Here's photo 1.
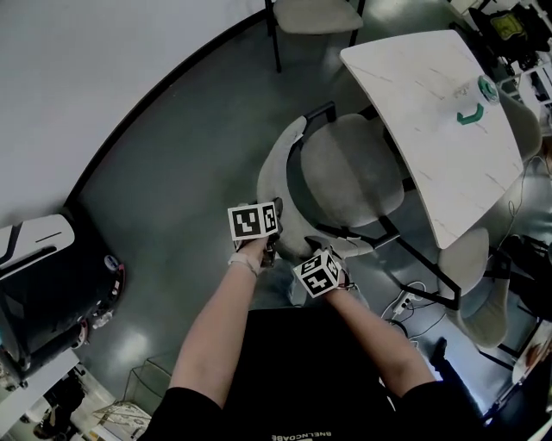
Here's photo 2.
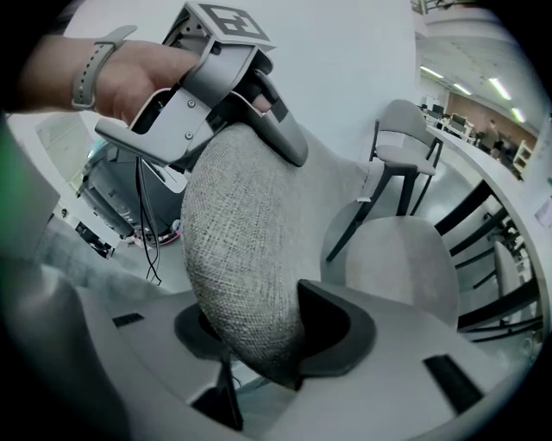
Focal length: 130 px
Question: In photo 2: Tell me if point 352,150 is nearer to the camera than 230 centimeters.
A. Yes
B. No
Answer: A. Yes

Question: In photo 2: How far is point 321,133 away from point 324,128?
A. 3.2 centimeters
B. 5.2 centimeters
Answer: B. 5.2 centimeters

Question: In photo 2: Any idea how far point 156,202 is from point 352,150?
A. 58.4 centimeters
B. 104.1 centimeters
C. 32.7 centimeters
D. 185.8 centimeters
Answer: D. 185.8 centimeters

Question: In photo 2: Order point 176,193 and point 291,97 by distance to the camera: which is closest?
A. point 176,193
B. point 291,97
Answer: B. point 291,97

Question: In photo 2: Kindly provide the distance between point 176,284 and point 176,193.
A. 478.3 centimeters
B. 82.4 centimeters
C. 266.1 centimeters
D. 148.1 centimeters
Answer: B. 82.4 centimeters

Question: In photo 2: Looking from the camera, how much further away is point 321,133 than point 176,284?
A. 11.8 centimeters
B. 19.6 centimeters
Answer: B. 19.6 centimeters

